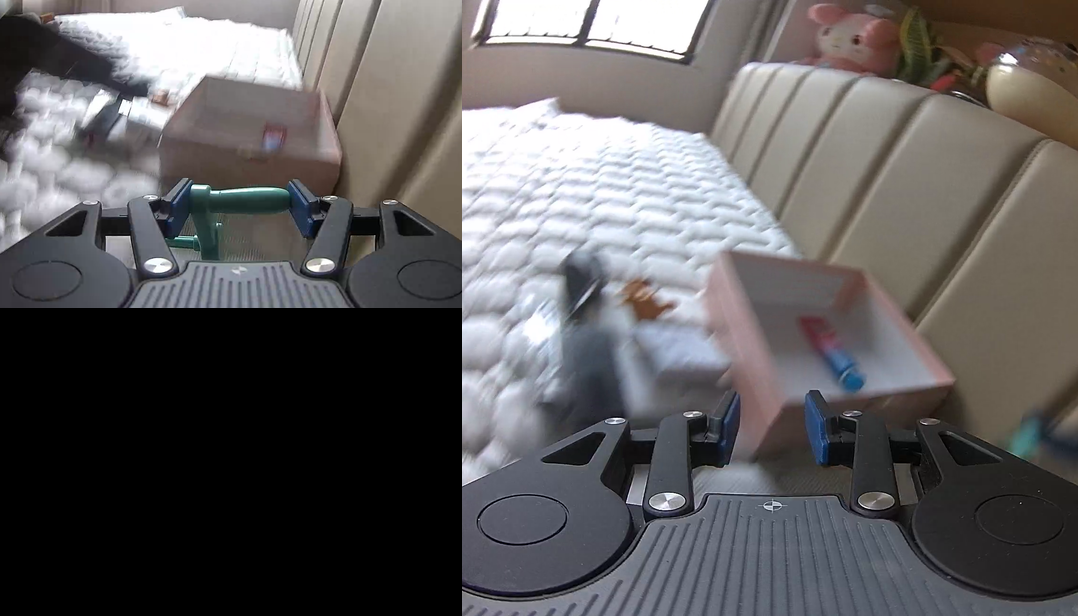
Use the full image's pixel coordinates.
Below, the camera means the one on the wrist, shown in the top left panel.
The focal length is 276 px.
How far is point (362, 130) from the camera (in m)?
0.252
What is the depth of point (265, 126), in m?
0.454
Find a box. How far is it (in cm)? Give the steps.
Location: (198, 150)
Edge pixels: (162, 130), (338, 138)
Span in pixels = √((338 − 162)² + (138 − 130)²) = 176 px
Physical span ≈ 20.1 cm
Distance = focal length × physical span ÷ span in pixels = 276 × 20.1 ÷ 176 = 31.5 cm
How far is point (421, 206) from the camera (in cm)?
13.2
